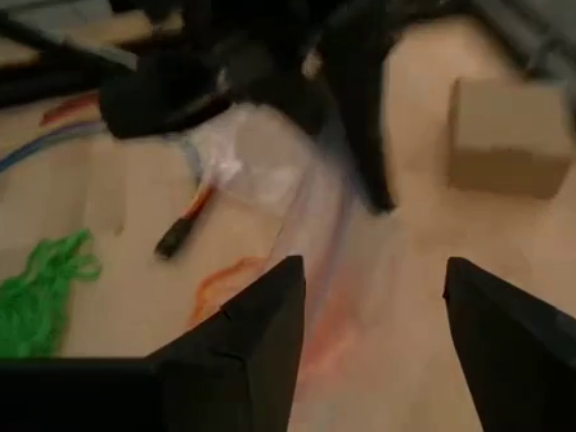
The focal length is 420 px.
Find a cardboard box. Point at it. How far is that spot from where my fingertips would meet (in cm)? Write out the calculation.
Where the fingertips would meet: pixel (371, 275), depth ≈ 10.9 cm
Cardboard box: pixel (511, 117), depth ≈ 39.2 cm
Ahead = object depth - fingertip depth = 39.2 - 10.9 = 28.3 cm
Right of the fingertips ≈ 16.0 cm
Down from the fingertips ≈ -10.0 cm
Distance = √(ahead² + right² + down²) = √(28.3² + 16.0² + (-10.0)²) = 34.0 cm
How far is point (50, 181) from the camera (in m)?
0.44
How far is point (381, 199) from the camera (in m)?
0.18
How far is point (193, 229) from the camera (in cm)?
39.6
